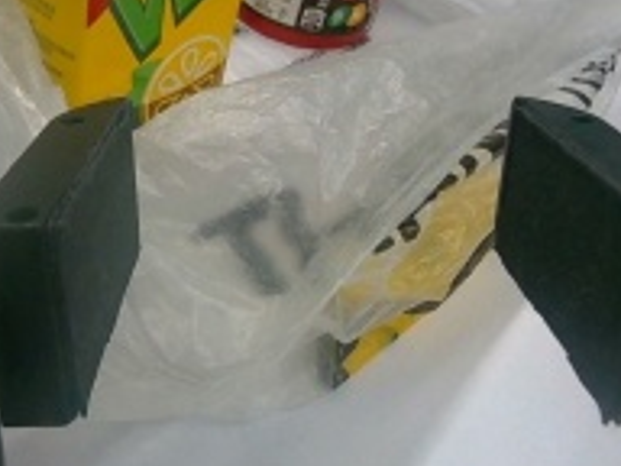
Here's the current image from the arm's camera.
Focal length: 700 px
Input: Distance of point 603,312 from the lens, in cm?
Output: 8.8cm
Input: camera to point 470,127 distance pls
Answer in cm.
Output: 17.5cm
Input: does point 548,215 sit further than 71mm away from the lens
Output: yep
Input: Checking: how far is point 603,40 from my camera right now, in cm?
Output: 23.1cm
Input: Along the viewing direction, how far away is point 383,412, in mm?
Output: 184mm
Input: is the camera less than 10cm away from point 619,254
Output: yep
